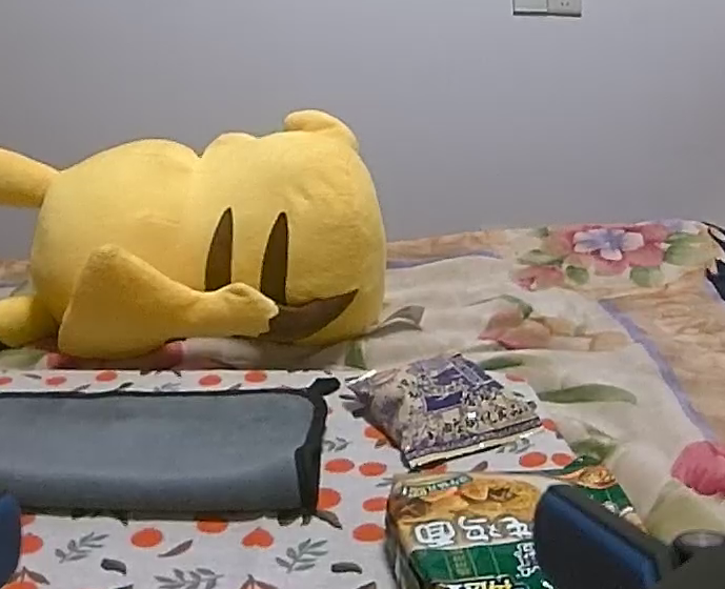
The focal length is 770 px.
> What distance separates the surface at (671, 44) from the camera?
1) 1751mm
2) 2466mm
1
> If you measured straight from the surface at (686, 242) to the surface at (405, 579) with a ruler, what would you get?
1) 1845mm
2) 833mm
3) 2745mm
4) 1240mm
2
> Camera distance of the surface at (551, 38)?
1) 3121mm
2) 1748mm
2
